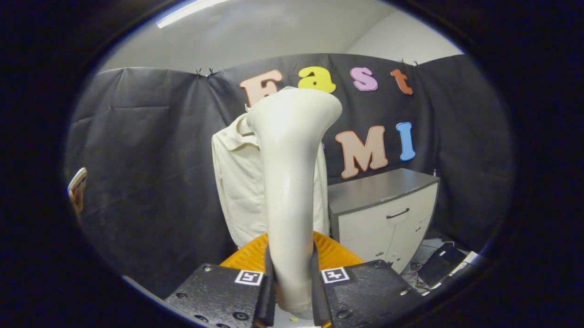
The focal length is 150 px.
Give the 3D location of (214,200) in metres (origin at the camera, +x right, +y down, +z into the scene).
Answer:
(-0.374, 0.196, 0.650)

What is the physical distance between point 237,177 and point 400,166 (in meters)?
0.98

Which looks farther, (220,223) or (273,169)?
(220,223)

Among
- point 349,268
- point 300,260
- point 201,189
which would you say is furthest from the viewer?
point 201,189

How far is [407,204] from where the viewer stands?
445 mm

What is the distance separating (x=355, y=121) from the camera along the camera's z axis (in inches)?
32.11

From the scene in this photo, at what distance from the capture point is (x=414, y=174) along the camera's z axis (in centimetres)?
61.2

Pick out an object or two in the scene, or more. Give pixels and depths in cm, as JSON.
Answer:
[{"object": "cream shirt", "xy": [236, 187], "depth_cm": 50.9}, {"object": "white garment steamer", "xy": [290, 173], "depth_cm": 9.6}, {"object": "grey-topped white cabinet", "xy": [388, 205], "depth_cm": 44.9}]

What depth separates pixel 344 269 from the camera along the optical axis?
0.199ft

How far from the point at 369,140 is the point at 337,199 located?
1.636 ft

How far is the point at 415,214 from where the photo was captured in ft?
1.47

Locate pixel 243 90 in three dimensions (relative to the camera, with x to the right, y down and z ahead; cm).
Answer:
(-28.8, -50.5, 78.9)

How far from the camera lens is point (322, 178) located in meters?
0.50

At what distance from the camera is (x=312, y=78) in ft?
2.57

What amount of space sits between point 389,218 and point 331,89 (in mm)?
828

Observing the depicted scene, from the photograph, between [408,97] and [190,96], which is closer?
[190,96]

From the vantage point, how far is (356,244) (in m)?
0.47

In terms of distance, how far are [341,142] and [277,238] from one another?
82.1 centimetres
